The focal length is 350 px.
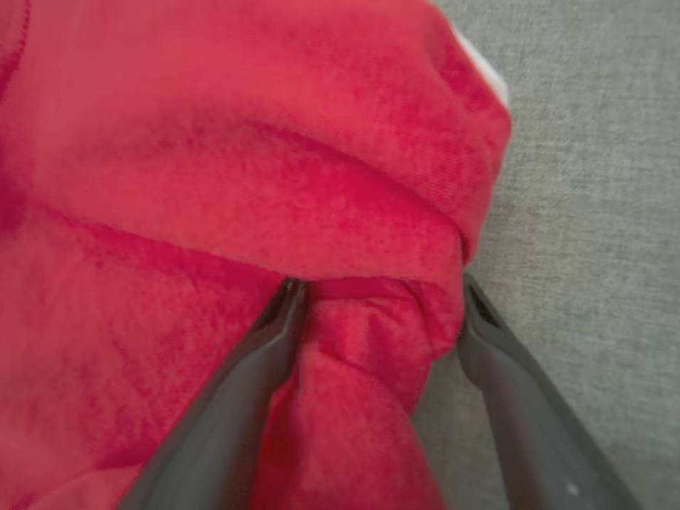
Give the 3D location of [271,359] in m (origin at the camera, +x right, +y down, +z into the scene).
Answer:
(-0.015, 0.024, 0.081)

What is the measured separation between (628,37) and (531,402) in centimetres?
10.1

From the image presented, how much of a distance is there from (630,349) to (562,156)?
0.166ft

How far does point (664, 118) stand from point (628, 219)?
0.094 feet

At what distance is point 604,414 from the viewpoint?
7.6 centimetres

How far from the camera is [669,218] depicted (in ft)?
0.253

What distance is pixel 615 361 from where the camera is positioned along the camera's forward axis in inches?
3.02

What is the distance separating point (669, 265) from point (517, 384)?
0.049 m

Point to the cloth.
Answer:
[230,178]

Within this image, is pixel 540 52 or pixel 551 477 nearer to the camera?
pixel 551 477

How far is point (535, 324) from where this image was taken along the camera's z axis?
0.084 m

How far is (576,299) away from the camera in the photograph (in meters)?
0.082

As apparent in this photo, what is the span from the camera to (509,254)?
0.089 meters

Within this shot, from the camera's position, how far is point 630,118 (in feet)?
0.275

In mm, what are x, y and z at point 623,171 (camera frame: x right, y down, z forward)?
(72, -21, 82)

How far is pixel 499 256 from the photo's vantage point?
0.293 ft

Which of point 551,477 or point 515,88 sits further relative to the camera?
point 515,88

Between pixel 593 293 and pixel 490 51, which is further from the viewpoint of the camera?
pixel 490 51
